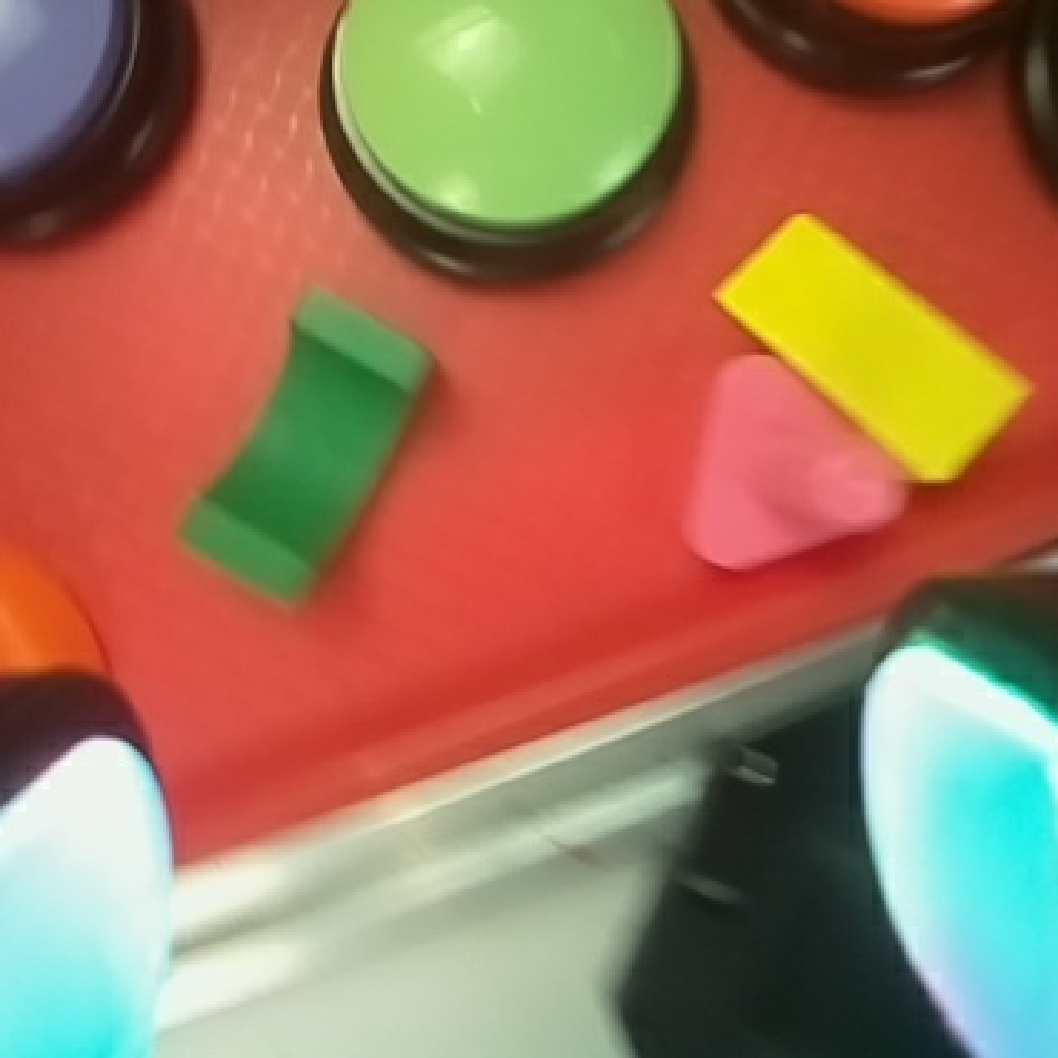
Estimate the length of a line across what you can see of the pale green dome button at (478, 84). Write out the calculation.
True size ≈ 8.1 cm
Opposite edges: (327, 84), (684, 84)
Apparent size = 684 - 327 = 357 px
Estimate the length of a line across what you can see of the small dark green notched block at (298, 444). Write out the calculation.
True size ≈ 3.3 cm
Opposite edges: (255, 421), (376, 486)
Apparent size = √((376 - 255)² + (486 - 421)²) = 137 px
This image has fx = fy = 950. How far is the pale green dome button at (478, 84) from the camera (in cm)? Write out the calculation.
Depth = focal length × true size / apparent size = 950 × 8.1 / 357 = 21.6 cm
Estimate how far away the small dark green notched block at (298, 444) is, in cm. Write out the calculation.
Depth = focal length × true size / apparent size = 950 × 3.3 / 137 = 22.9 cm
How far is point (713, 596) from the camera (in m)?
0.232
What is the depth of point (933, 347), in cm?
22.0
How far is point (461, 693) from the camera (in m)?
0.231
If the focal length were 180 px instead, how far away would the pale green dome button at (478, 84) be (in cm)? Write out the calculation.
Depth = focal length × true size / apparent size = 180 × 8.1 / 357 = 4.1 cm
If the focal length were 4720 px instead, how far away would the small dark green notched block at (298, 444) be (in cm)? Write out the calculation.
Depth = focal length × true size / apparent size = 4720 × 3.3 / 137 = 113.7 cm
